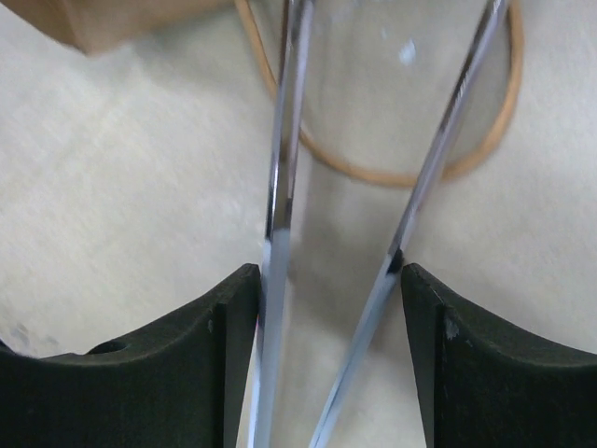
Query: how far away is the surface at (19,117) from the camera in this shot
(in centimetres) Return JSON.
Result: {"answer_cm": 19.8}
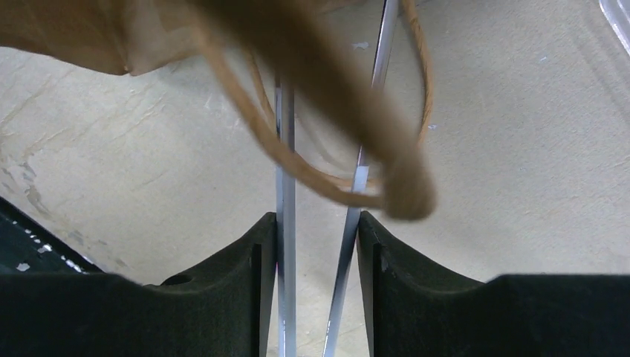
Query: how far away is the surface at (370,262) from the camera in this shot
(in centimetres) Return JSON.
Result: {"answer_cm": 10.2}
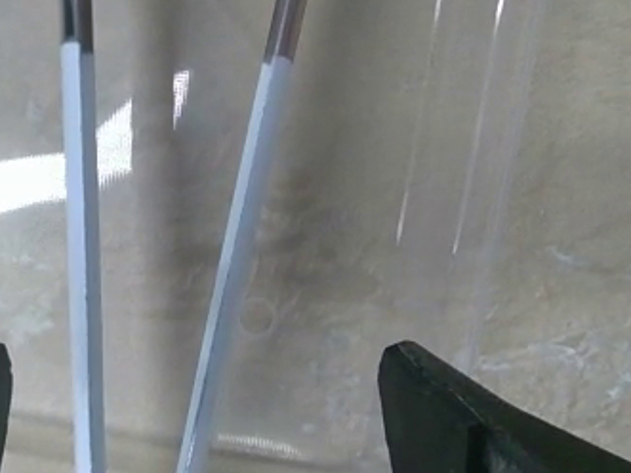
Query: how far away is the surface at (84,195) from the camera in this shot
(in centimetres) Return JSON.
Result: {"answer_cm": 20.1}
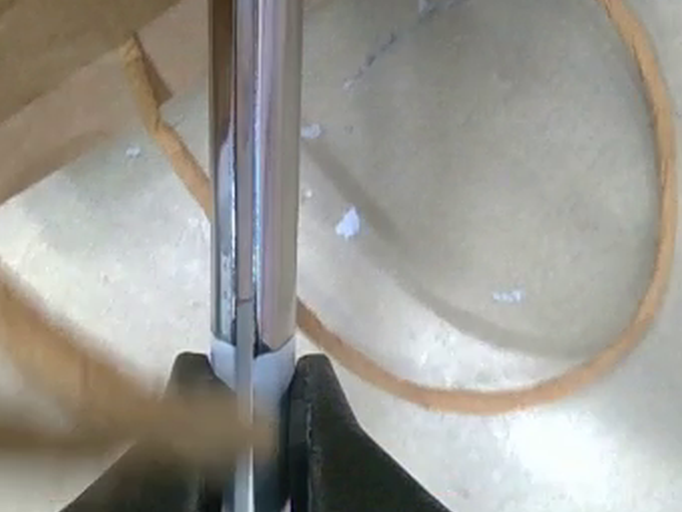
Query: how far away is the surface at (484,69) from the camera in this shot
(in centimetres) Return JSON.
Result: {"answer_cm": 17.6}
